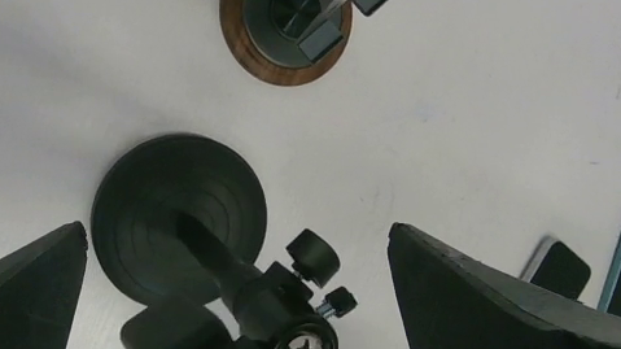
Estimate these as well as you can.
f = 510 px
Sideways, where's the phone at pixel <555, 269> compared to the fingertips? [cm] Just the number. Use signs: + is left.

-28.6

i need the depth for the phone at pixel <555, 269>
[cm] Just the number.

45.8

